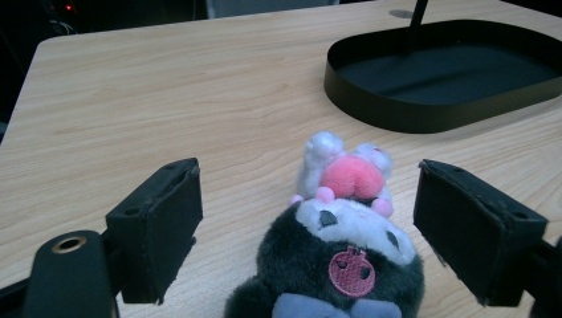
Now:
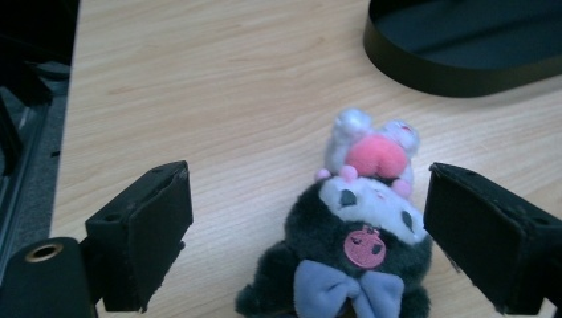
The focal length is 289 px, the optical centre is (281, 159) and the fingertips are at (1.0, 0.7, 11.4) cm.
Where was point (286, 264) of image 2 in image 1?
[262, 301]
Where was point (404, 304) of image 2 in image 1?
out of view
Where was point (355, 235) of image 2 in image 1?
[340, 257]
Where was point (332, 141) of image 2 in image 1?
[303, 166]
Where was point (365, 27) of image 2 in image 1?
[325, 76]
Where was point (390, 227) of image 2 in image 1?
[377, 246]
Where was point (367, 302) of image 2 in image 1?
out of view
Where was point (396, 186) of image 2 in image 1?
[377, 205]
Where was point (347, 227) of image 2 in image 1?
[331, 248]
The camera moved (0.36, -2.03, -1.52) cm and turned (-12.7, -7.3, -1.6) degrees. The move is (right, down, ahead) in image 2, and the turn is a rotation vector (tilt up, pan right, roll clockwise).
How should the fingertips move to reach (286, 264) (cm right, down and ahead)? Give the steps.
Same point in image 1: (262, 301)
Lens distortion: small
With the camera's turn undone = (262, 301) rotated by (12.7, 7.3, 1.6) degrees = (296, 228)
Parallax in y = 228 − 264 = -36 px
Pixels from centre = 228 − 159 = 69 px
Depth = (focal length × move down − pixels from centre × move ahead) ÷ parallax = (289 × (-2.03) − 69 × (-1.52)) ÷ (-36) = (-586.67 − (-104.88)) ÷ (-36) = -481.79 ÷ (-36) = 13.4 cm
Right of the camera = (x − centre x) × depth ÷ focal length = (286 − 281) × 13.4 ÷ 289 = 0.2 cm
Down from the camera = (y − centre y) × depth ÷ focal length = (264 − 159) × 13.4 ÷ 289 = 4.9 cm
Offset = (right, down, depth) − fingertips = (0.2, 4.9, 13.4) − (1.0, 0.7, 11.4) = (-0.8, 4.2, 2.0) cm
Would closing now pinch that exact spot? no
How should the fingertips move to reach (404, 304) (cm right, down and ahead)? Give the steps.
Same point in image 1: out of view, so can't triangulate
Depth ≈ 13.3 cm
Right of the camera = (x − centre x) × depth ÷ focal length = (404 − 281) × 13.3 ÷ 289 = 5.7 cm
Down from the camera = (y − centre y) × depth ÷ focal length = (304 − 159) × 13.3 ÷ 289 = 6.7 cm
Offset = (right, down, depth) − fingertips = (5.7, 6.7, 13.3) − (1.0, 0.7, 11.4) = (4.7, 6.0, 1.9) cm
Would closing now pinch that exact spot? no
